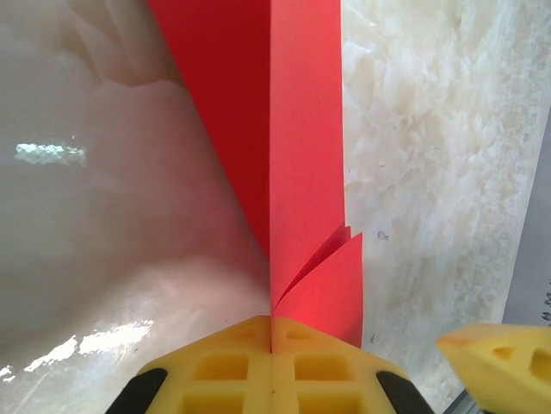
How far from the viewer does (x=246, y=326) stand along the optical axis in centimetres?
8.3

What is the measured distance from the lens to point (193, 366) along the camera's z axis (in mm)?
65

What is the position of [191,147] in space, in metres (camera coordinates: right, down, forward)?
(-0.025, -0.020, 0.108)

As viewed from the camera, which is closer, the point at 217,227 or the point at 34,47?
the point at 34,47

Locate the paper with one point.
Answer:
(301, 129)

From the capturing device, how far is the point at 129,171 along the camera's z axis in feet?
0.316

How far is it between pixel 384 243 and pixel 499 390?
96mm

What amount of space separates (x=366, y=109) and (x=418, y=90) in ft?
0.189

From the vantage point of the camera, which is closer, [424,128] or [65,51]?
[65,51]

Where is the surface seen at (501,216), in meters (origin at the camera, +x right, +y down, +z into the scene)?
(0.276, 0.008, 0.400)

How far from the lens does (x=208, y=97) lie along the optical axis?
104 mm

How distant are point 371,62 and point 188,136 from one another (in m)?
0.107

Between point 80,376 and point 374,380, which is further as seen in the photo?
point 80,376

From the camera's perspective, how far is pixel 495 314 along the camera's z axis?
0.479 m

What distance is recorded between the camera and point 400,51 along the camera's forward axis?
0.181 m

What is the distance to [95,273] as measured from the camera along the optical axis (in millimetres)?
95

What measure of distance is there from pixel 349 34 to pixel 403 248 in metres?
0.141

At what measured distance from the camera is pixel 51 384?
9.2 centimetres
